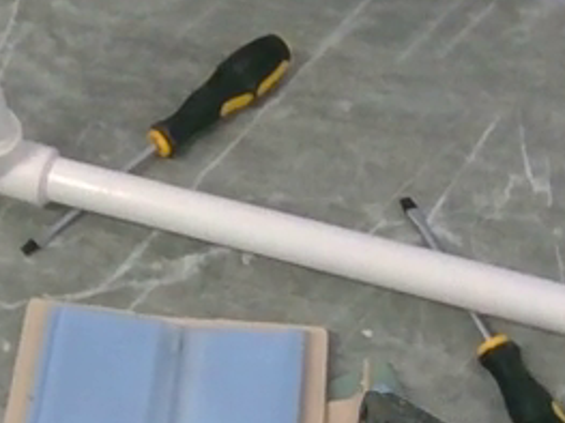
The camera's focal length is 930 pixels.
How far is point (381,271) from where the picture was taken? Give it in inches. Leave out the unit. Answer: 19.6
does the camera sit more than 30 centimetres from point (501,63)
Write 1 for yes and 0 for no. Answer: 1
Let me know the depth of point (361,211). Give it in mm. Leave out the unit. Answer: 546
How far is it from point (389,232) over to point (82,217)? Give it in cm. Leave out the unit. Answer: 17.3
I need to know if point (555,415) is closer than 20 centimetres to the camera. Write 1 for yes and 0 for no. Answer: 0
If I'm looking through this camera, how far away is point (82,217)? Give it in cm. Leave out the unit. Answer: 52.4
